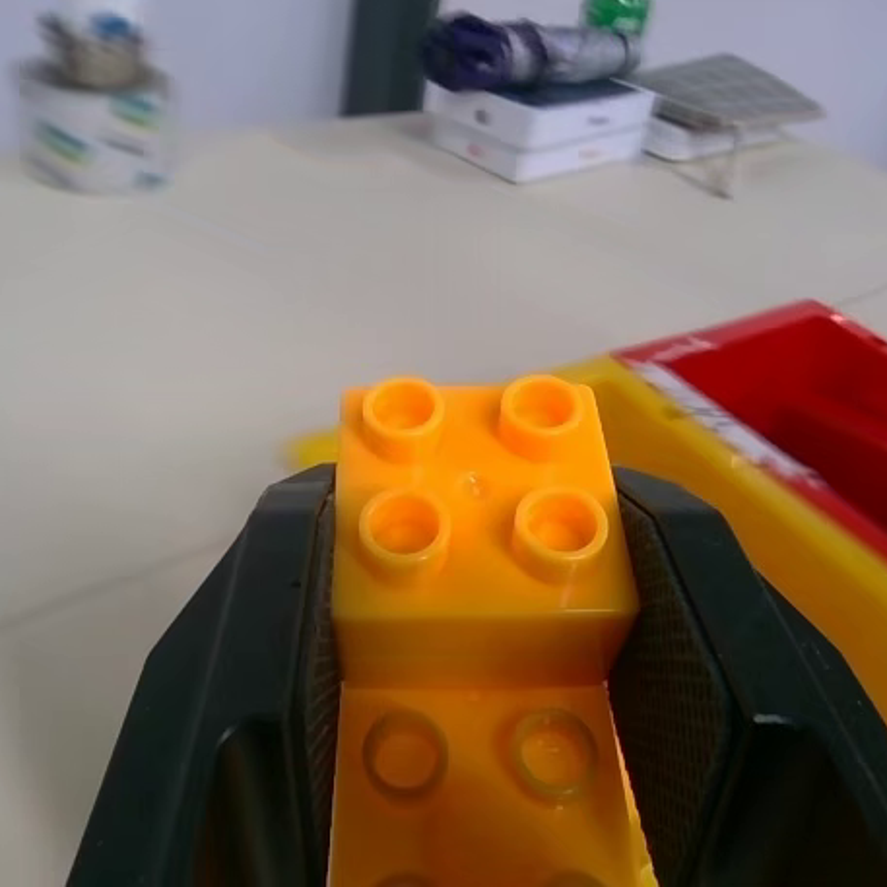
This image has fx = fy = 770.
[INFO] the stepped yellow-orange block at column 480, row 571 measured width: 3 cm
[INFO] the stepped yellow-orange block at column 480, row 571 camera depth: 8 cm
